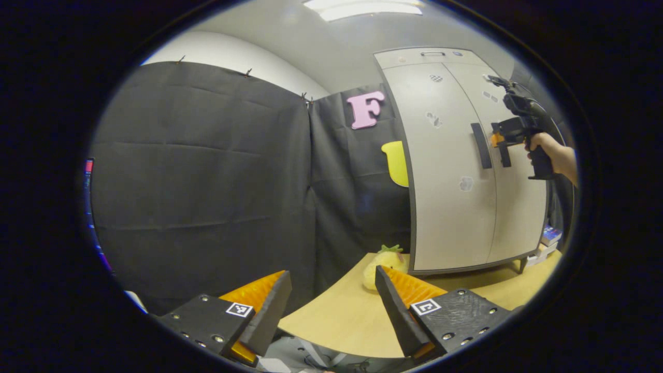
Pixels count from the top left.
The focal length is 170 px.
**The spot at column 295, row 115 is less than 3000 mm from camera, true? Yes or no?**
Yes

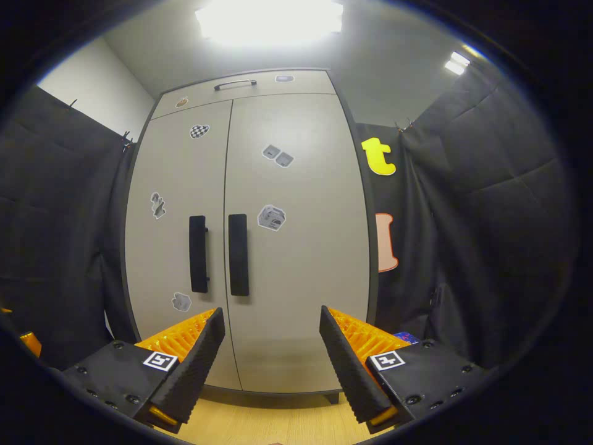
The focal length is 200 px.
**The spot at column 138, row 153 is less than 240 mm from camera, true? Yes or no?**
No

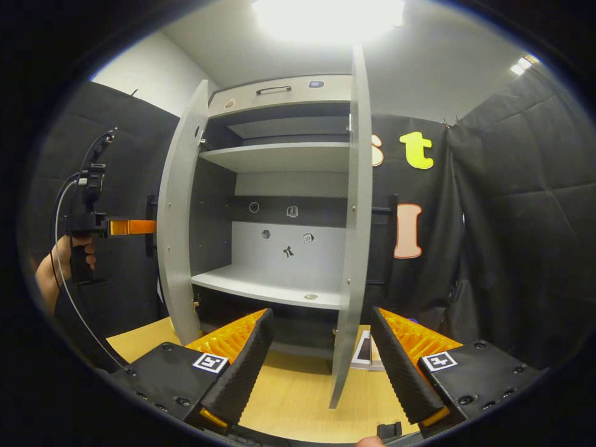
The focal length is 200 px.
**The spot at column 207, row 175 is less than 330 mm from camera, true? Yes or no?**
No

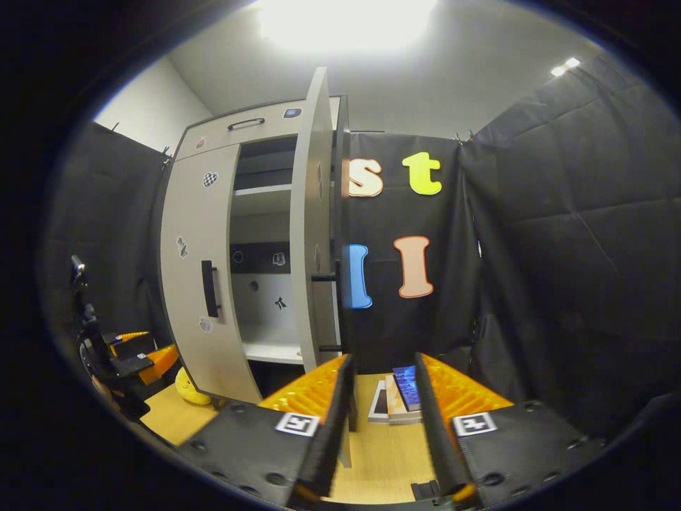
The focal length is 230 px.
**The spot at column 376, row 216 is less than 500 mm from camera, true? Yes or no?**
No

